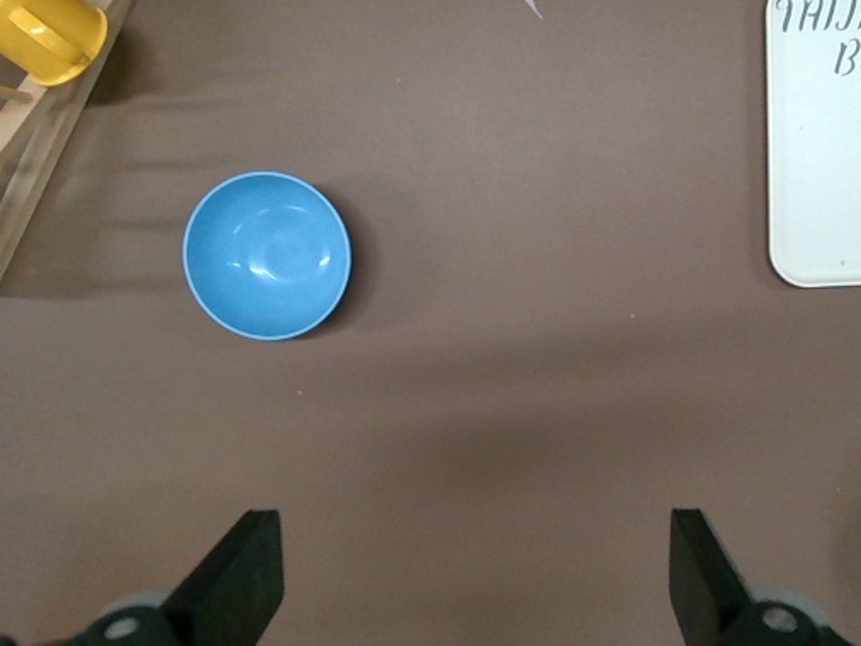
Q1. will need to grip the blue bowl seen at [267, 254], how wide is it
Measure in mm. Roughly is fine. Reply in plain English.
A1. Something like 130 mm.

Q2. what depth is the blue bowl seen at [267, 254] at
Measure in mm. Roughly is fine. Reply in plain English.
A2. Its depth is about 560 mm.

